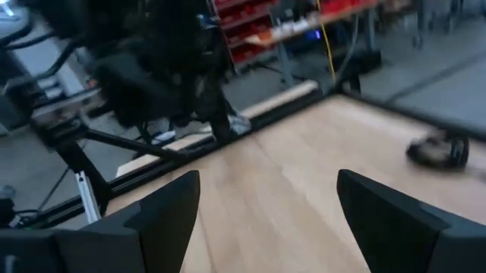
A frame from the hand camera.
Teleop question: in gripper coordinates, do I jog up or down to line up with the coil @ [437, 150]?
For pointing at the coil @ [437, 150], the required vertical shift in the tool frame is down.
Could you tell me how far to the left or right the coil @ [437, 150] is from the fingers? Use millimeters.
The lateral shift required before the jaws line up with the coil @ [437, 150] is 312 millimeters right.
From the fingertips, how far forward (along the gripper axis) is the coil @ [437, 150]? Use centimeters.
The along-axis distance from the fingertips to the coil @ [437, 150] works out to 27.9 centimeters.
